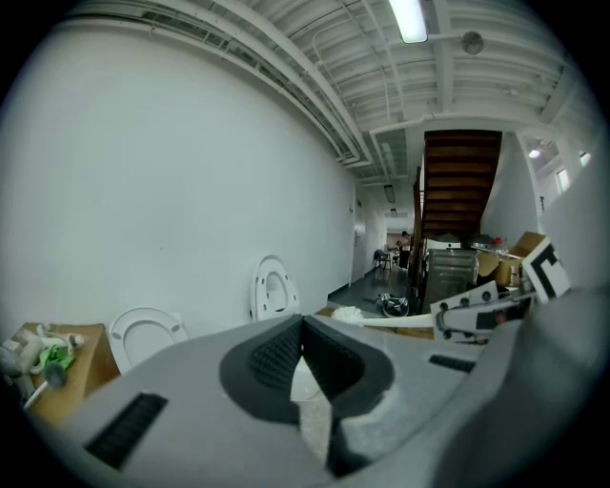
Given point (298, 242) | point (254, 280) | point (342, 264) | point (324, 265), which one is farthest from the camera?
point (342, 264)

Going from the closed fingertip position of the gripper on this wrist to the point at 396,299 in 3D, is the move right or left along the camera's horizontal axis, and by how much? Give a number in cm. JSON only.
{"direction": "right", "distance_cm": 117.7}

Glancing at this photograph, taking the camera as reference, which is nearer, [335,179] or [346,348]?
[346,348]

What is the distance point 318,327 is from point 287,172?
4.649 feet

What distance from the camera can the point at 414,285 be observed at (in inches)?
101.90

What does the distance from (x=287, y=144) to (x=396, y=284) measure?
10.914ft

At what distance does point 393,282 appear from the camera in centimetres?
300.3

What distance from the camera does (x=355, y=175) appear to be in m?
2.875

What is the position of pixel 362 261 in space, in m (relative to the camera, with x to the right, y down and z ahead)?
(1.468, 0.433, 3.440)

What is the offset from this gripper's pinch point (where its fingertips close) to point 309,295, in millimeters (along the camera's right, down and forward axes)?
(55, 560, 1540)

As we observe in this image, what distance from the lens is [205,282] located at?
0.769 m

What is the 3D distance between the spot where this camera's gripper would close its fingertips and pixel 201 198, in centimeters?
93.5

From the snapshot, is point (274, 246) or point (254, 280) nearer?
point (254, 280)

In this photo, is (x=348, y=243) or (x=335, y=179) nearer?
(x=335, y=179)

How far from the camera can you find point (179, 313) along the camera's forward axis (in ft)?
2.071

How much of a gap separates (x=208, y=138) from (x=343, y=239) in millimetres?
2209

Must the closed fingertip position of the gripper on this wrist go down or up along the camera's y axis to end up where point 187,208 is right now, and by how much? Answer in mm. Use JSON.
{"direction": "up", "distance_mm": 258}

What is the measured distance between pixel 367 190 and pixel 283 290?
365.3cm

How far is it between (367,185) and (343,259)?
6.786ft

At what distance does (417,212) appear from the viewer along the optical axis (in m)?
2.801

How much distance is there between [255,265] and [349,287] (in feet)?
7.239

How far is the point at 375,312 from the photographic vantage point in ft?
5.409

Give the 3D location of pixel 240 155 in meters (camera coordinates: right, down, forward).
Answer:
(-0.459, -0.645, 0.901)

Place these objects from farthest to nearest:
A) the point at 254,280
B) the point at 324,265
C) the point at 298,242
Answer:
the point at 324,265, the point at 298,242, the point at 254,280

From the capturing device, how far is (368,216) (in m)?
3.716

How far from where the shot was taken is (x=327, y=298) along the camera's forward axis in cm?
202.3

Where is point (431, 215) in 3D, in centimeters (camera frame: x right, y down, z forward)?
(262.3, -58.9, 237.2)
